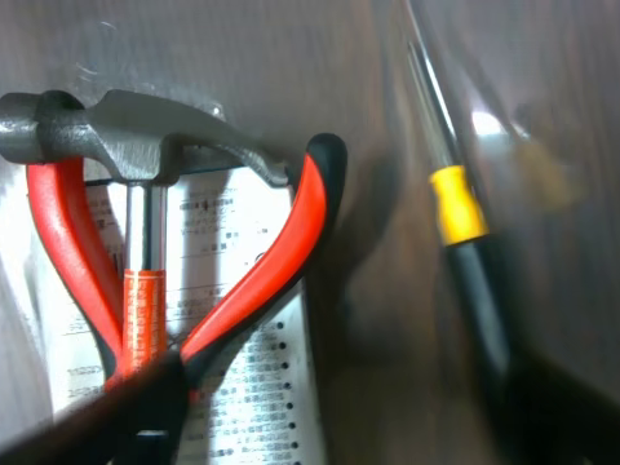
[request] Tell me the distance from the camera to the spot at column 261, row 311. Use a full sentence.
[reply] The spot at column 261, row 311 is at a depth of 11.0cm.
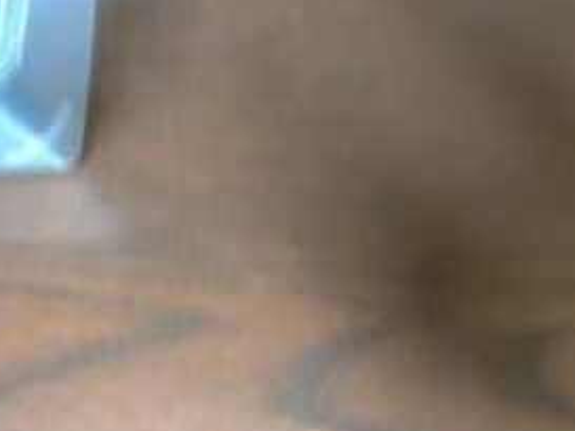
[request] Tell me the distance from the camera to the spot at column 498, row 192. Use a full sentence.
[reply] The spot at column 498, row 192 is at a depth of 30.8cm.
